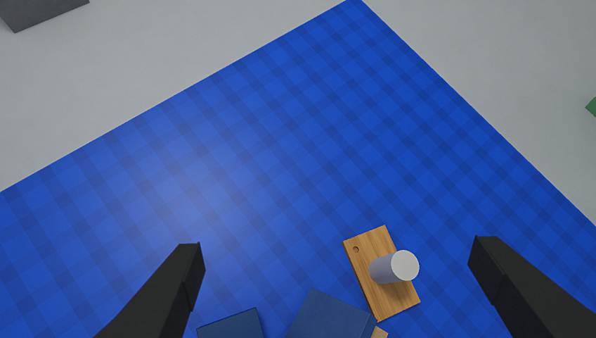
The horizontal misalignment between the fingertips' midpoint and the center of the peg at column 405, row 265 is 12.3cm.
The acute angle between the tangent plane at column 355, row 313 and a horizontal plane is 49 degrees.
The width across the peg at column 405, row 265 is 2.8cm.
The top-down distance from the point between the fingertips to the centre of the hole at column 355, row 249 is 10.2cm.
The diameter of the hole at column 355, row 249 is 0.7cm.
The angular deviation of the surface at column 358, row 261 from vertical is 90 degrees.
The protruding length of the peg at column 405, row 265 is 6.5cm.
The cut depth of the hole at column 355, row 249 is 0.4cm.
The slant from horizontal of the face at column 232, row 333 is 0 degrees.
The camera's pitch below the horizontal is 67 degrees.
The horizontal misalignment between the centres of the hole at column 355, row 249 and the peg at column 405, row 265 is 3.6cm.
